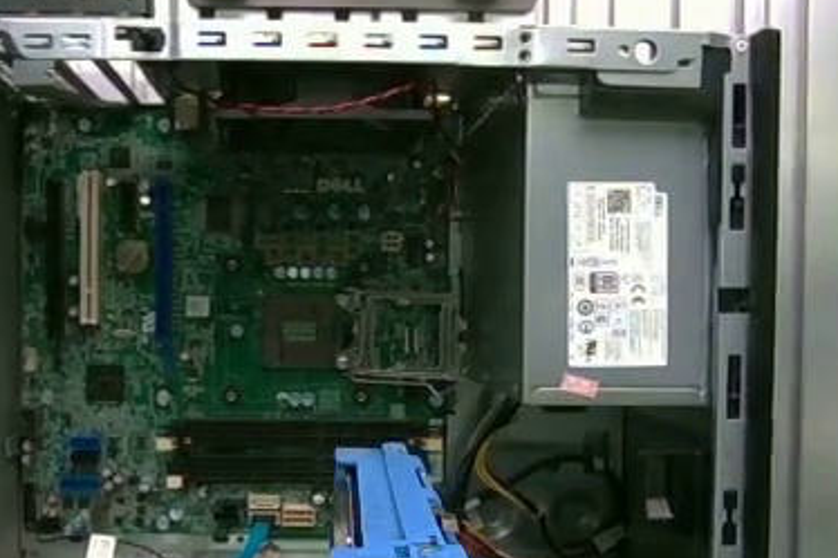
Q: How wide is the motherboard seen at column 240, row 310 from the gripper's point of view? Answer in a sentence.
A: Width-wise, the motherboard seen at column 240, row 310 comes in at 24.5 centimetres.
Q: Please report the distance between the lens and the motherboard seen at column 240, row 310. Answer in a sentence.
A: As far as I can tell, the motherboard seen at column 240, row 310 is 50.8 centimetres from the camera.
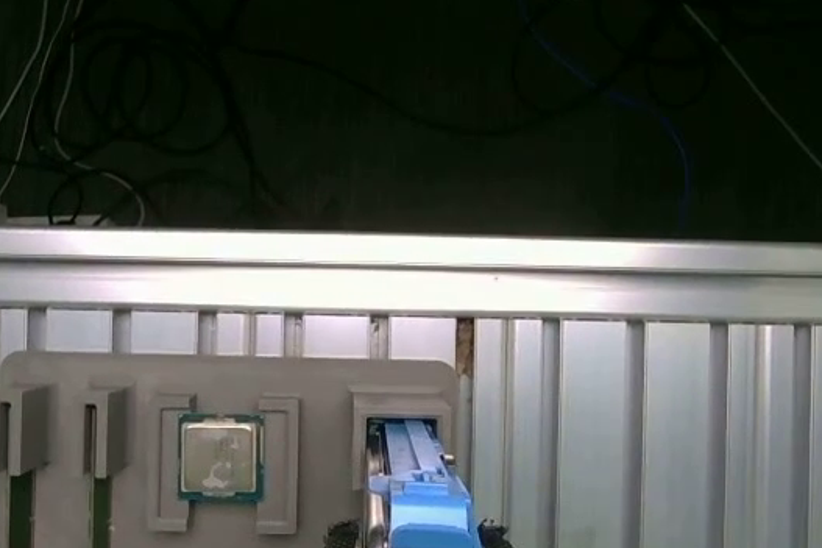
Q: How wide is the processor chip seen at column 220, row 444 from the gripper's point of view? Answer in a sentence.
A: Width-wise, the processor chip seen at column 220, row 444 comes in at 3.5 centimetres.
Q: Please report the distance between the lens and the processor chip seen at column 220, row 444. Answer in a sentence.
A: As far as I can tell, the processor chip seen at column 220, row 444 is 26.5 centimetres from the camera.
